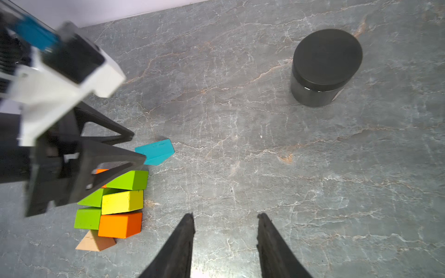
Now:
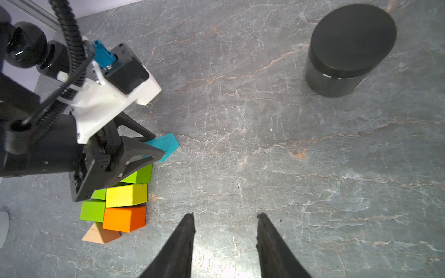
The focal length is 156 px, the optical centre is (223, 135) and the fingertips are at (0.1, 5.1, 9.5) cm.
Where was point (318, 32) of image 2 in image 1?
[299, 50]
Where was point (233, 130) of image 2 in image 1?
[226, 137]
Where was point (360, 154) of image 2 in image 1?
[339, 158]
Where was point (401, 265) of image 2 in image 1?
[376, 256]
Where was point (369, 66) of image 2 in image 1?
[342, 81]
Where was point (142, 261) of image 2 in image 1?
[137, 267]
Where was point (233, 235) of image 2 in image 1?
[227, 237]
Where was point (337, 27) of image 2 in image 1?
[314, 47]
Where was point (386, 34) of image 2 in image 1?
[354, 54]
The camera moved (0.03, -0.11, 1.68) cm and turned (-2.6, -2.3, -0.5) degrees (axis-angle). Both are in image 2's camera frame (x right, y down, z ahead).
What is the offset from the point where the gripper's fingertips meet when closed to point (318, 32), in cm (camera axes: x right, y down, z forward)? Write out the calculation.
In image 1: (299, 50)
Lens distortion: small
Without the rotation = (299, 50) rotated by (2.6, 2.3, 0.5) degrees = (310, 39)
Parallax in x = 310 - 318 = -8 px, too small to triangulate
Estimated depth ≈ 16.6 cm
Right of the camera ≈ 10.1 cm
Down from the camera ≈ -10.2 cm
From the fingertips = (right, down, depth) - fingertips = (10.1, -10.2, 16.6) - (0.1, 5.1, 9.5) = (10.0, -15.3, 7.1) cm
Between the fingers? no
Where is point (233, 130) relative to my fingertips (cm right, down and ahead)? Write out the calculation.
In image 1: (226, 137)
Lens distortion: small
Without the rotation = (226, 137) rotated by (2.6, 2.3, 0.5) degrees = (232, 130)
Parallax in x = 232 - 233 = -1 px, too small to triangulate
Estimated depth ≈ 24.0 cm
Right of the camera = (x - centre x) * depth / focal length = (233 - 223) * 24.0 / 156 = 1.5 cm
Down from the camera = (y - centre y) * depth / focal length = (130 - 135) * 24.0 / 156 = -0.8 cm
From the fingertips = (right, down, depth) - fingertips = (1.5, -0.8, 24.0) - (0.1, 5.1, 9.5) = (1.4, -5.9, 14.5) cm
Between the fingers? no
